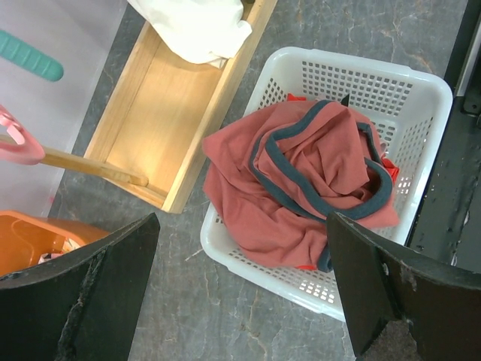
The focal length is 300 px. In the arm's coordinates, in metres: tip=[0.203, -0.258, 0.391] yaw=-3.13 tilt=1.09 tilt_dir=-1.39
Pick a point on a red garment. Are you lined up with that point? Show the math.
Red garment: pixel (274, 237)
Spot straight below the gripper: (306, 230)
Offset right in the picture ≈ -0.043 m
Offset up in the picture ≈ -0.010 m
Picture right, in the arm's axes = (cos(yaw), sin(yaw)) = (cos(-3.13), sin(-3.13)) = (-1.000, -0.012)
Picture up, in the arm's axes = (-sin(yaw), cos(yaw)) = (0.012, -1.000)
Move = offset right × picture right + offset up × picture up = -0.043 × (-1.000, -0.012) + (-0.010) × (0.012, -1.000) = (0.043, 0.011) m
New position = tip + move = (0.203, -0.258) + (0.043, 0.011) = (0.246, -0.247) m
Distance to move = √(0.043² + 0.011²) = 0.044 m
Lined up (within 0.02 m)? 0.044 ≥ 0.02, so no
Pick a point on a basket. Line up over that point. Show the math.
Basket: pixel (404, 101)
Spot straight below the gripper: (306, 230)
Offset right in the picture ≈ 0.151 m
Offset up in the picture ≈ 0.189 m
Picture right, in the arm's axes = (cos(yaw), sin(yaw)) = (cos(-3.13), sin(-3.13)) = (-1.000, -0.012)
Picture up, in the arm's axes = (-sin(yaw), cos(yaw)) = (0.012, -1.000)
Move = offset right × picture right + offset up × picture up = 0.151 × (-1.000, -0.012) + 0.189 × (0.012, -1.000) = (-0.149, -0.191) m
New position = tip + move = (0.203, -0.258) + (-0.149, -0.191) = (0.054, -0.449) m
Distance to move = √((-0.149)² + (-0.191)²) = 0.242 m
Lined up to begin with (within 0.02 m)? 0.242 ≥ 0.02, so no
